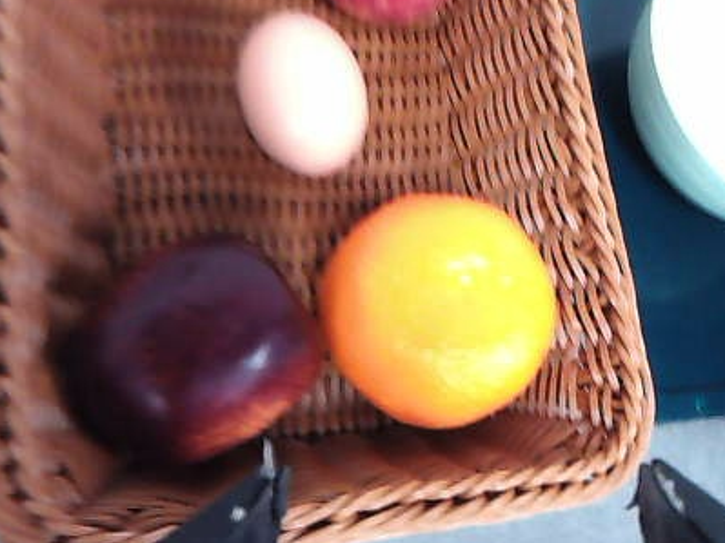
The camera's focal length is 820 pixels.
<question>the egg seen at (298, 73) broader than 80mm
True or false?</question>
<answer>false</answer>
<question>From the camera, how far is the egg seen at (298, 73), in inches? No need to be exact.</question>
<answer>about 11in</answer>
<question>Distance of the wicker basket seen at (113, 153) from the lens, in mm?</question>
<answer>about 287mm</answer>
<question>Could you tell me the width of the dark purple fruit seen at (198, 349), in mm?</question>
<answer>about 66mm</answer>
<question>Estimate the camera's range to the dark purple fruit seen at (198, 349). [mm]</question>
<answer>about 221mm</answer>
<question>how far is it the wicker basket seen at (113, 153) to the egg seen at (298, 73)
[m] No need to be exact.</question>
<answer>about 0.07m</answer>
